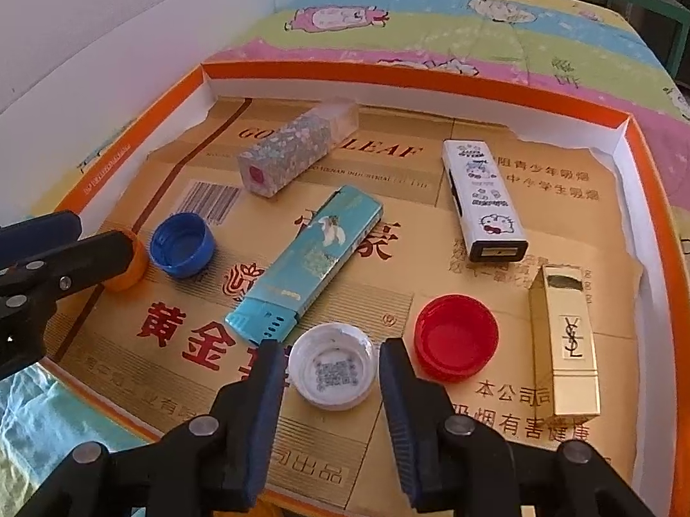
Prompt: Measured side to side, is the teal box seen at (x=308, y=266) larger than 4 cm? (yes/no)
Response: no

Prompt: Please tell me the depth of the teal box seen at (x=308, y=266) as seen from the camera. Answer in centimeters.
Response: Roughly 15.6 cm.

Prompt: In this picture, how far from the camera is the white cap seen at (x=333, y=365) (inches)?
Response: About 5.4 in from the camera.

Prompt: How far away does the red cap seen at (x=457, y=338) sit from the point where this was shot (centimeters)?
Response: Estimated at 13.7 cm.

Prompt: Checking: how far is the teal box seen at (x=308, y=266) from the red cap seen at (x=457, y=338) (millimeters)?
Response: Around 64 mm, point to point.

